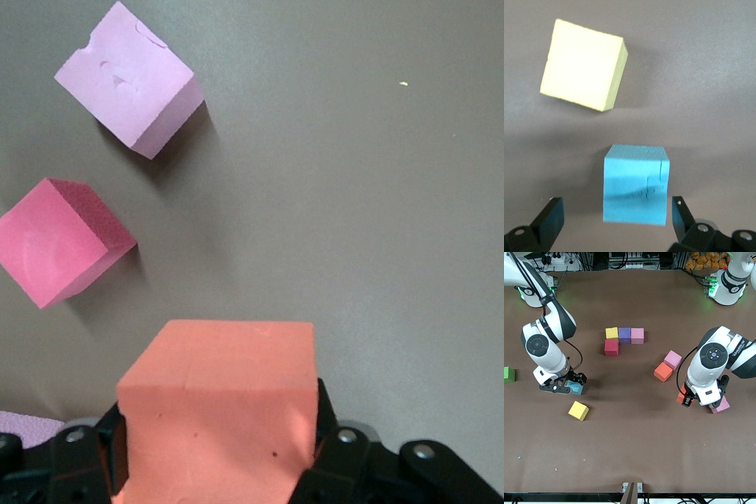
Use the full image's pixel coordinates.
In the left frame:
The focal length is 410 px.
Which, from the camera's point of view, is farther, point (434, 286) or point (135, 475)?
point (434, 286)

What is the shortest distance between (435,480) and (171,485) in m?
0.076

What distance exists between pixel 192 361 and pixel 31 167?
247 mm

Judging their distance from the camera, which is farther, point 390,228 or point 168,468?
point 390,228

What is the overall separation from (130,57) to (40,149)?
0.115 metres

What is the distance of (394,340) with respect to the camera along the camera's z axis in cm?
31.8

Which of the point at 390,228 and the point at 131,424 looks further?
the point at 390,228

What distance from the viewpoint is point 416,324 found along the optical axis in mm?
316

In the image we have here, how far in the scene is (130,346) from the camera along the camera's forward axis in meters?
0.319

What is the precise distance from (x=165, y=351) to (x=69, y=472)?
52 millimetres

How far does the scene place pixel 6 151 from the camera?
0.305m

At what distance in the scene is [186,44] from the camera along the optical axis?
29.7 cm

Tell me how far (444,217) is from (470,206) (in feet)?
0.071

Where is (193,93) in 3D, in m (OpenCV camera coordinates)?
(-0.039, -0.105, 0.270)

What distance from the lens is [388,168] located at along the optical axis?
0.999 feet

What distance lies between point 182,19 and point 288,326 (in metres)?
0.248

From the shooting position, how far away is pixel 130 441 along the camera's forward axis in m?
0.125

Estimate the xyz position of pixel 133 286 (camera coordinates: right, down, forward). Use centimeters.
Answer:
(-9.1, 2.6, 31.5)

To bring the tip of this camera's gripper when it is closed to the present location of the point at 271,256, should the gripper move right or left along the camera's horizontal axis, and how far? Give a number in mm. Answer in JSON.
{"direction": "right", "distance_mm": 24}

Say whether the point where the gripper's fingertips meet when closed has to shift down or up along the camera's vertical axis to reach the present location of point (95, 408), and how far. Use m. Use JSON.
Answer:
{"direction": "down", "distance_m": 0.062}

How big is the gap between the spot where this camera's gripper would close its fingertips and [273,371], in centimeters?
4.7

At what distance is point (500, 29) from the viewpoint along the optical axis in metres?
0.294

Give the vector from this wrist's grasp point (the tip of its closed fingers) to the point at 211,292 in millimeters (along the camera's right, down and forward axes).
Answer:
(-22, -33, 151)

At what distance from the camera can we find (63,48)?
0.298 m

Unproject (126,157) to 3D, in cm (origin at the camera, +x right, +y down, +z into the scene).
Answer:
(-9.4, -7.0, 30.5)

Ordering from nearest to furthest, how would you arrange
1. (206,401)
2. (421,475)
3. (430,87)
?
1. (421,475)
2. (206,401)
3. (430,87)

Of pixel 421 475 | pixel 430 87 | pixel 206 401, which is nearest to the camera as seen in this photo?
pixel 421 475
